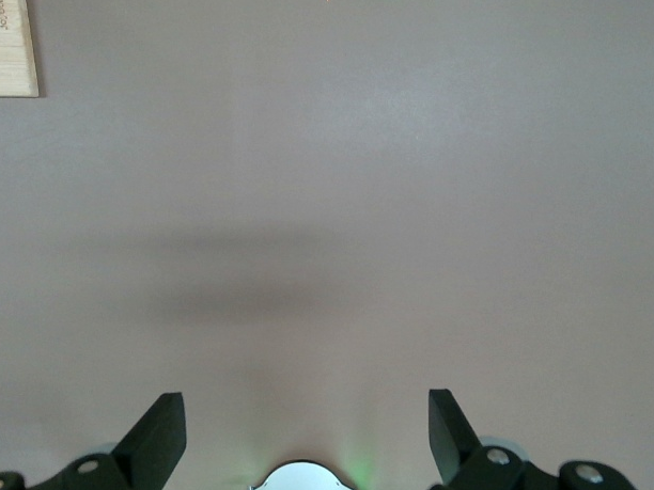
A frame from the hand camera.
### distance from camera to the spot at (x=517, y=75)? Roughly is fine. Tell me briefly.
Around 0.58 m.

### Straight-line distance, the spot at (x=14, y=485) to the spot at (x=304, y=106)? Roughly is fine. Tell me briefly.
Just about 0.56 m.

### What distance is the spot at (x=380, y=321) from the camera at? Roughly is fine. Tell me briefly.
0.66 m, roughly.

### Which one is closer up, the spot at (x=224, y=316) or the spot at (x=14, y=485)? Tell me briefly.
Closer: the spot at (x=14, y=485)

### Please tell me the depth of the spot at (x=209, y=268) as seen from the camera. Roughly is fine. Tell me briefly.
Maybe 0.65 m.

